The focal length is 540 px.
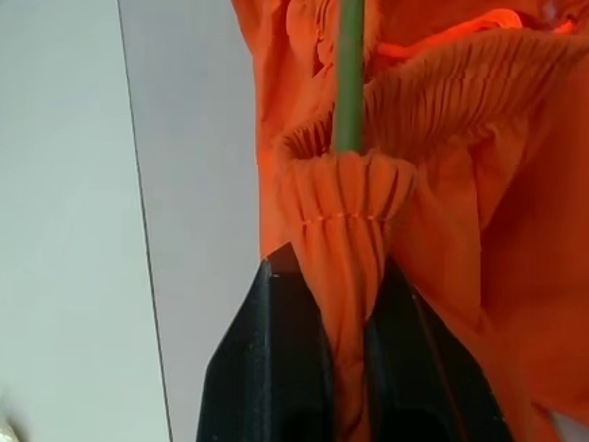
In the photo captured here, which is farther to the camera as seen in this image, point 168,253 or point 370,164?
point 168,253

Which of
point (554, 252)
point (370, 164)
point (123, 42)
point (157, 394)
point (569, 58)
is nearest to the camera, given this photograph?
point (370, 164)

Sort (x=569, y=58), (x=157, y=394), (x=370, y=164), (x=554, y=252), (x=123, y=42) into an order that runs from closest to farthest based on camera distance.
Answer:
(x=370, y=164), (x=569, y=58), (x=554, y=252), (x=157, y=394), (x=123, y=42)

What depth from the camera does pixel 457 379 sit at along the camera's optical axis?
0.063 meters

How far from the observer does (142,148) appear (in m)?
0.403

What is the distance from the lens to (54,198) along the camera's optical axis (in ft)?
1.473

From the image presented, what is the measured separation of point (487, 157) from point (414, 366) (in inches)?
2.73

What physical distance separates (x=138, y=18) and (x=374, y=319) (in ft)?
1.517

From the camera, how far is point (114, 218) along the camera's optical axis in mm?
395

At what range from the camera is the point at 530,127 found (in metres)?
0.118

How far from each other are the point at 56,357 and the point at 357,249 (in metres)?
0.375

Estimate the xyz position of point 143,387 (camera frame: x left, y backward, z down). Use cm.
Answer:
(9.4, -32.7, 10.4)

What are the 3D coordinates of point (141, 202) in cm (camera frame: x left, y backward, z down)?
(11.1, -38.3, -1.4)

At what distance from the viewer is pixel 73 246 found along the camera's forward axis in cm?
41.2

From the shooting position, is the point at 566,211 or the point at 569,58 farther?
the point at 566,211

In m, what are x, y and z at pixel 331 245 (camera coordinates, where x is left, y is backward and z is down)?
(-0.005, -0.068, 0.003)

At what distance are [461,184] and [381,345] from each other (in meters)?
0.061

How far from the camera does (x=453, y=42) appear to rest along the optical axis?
96 millimetres

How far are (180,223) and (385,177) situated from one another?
0.298 meters

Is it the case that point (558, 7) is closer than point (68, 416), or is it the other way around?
point (558, 7)

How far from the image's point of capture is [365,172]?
2.70 inches

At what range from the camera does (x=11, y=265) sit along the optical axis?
45.5 centimetres

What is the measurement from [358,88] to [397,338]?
3.9 cm
